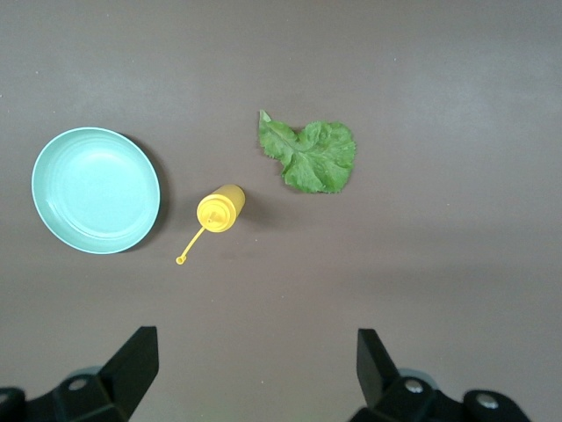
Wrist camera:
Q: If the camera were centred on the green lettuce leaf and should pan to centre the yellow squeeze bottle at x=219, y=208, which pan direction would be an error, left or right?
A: Right.
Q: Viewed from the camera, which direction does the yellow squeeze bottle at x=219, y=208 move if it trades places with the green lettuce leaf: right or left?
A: Right.
